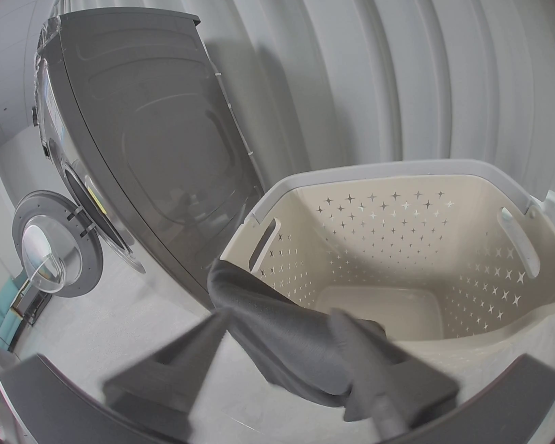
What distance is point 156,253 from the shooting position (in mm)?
271

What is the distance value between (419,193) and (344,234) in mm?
170

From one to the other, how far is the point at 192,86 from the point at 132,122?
18.2cm

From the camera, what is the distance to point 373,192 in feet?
0.935

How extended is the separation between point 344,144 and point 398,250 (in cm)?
42.0

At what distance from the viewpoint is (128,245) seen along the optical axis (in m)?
0.329

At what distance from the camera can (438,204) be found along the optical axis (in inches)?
9.48

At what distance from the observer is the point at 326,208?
0.342 m

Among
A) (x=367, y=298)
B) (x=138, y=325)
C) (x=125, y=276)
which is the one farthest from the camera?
(x=125, y=276)

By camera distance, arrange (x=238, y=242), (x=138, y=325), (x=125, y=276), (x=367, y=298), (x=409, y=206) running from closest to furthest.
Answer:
(x=238, y=242), (x=409, y=206), (x=367, y=298), (x=138, y=325), (x=125, y=276)

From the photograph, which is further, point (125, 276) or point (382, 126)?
point (125, 276)

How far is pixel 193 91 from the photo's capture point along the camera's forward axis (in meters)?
0.321

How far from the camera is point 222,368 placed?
39.2 centimetres

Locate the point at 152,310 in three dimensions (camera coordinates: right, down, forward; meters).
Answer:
(-0.553, 0.398, 0.636)

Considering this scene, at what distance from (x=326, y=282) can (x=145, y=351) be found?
0.711 m

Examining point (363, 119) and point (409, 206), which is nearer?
point (409, 206)

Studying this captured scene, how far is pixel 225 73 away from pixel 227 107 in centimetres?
14.0

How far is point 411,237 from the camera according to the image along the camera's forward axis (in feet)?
0.991

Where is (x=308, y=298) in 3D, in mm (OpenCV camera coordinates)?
(78, 195, 427)

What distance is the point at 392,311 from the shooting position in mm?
382

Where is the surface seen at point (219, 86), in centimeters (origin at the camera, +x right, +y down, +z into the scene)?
(-15.8, -36.6, 39.2)

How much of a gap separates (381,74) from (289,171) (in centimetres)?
45.5

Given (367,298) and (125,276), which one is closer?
(367,298)
